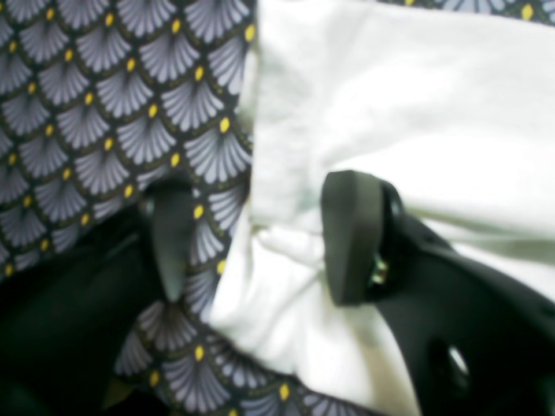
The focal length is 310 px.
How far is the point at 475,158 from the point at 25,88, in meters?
~0.217 m
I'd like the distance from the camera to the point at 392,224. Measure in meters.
~0.082 m
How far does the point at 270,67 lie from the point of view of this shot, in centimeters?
~10.6 cm
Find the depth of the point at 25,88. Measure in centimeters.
~16.4 cm
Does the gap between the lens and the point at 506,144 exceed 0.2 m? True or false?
false
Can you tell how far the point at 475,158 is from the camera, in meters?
~0.108 m
